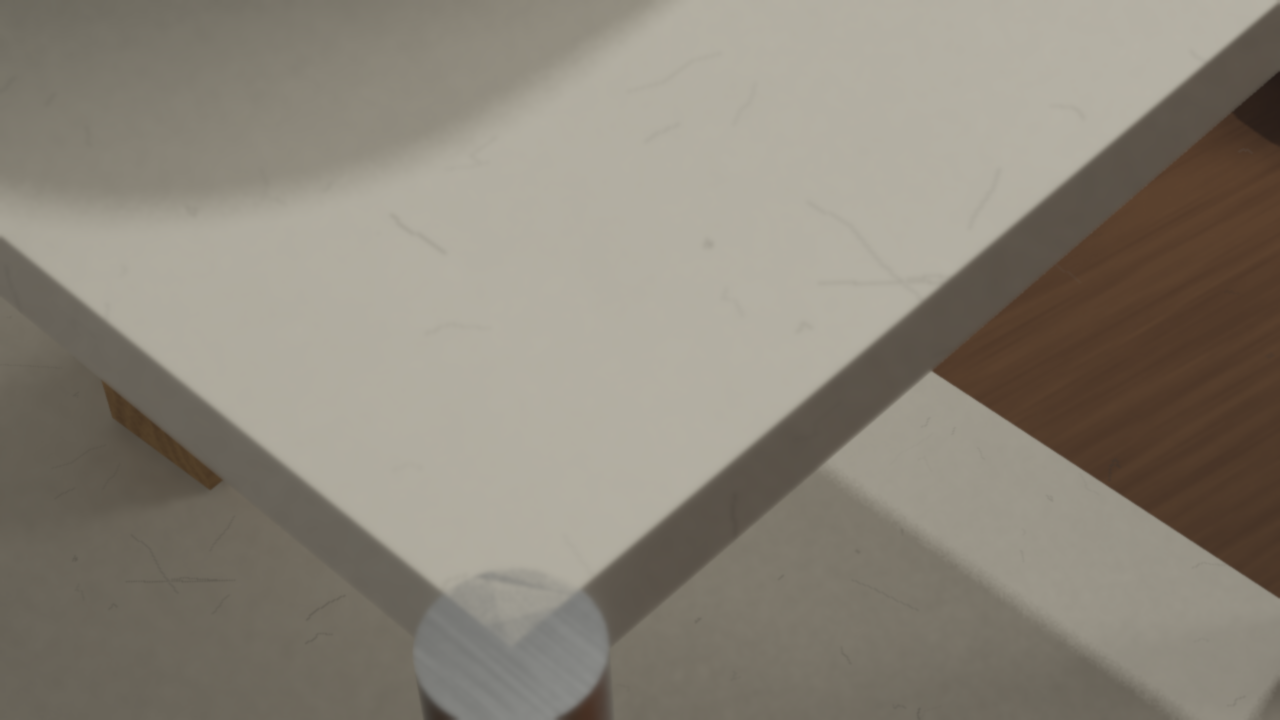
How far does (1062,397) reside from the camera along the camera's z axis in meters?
0.529

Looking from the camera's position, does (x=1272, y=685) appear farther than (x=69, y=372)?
No

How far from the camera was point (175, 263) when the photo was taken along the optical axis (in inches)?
10.03

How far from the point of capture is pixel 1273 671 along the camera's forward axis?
466 mm

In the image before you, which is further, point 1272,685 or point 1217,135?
point 1217,135

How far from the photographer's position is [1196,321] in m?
0.542

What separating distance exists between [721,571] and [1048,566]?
0.063 metres

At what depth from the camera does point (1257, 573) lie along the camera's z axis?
0.497 metres

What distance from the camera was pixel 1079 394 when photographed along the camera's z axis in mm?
529

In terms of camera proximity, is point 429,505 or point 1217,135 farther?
point 1217,135

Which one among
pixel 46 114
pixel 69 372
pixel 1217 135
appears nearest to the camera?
pixel 46 114

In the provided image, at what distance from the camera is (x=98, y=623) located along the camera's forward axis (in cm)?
48.2

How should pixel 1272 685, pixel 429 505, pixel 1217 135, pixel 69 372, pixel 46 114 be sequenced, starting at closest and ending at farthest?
pixel 429 505
pixel 46 114
pixel 1272 685
pixel 69 372
pixel 1217 135

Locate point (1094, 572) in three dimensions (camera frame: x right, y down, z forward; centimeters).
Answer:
(8.8, 4.1, 48.3)

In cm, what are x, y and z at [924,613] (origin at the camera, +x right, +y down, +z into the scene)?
(5.4, 4.8, 47.8)

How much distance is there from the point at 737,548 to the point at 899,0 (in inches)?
8.85

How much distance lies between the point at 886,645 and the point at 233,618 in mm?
125

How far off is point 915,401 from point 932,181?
10.10 inches

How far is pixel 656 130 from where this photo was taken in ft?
0.871

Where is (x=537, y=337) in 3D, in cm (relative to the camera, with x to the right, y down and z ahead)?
(-1.0, -0.2, 24.6)

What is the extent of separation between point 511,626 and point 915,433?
0.292m

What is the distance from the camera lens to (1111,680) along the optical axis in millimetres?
466
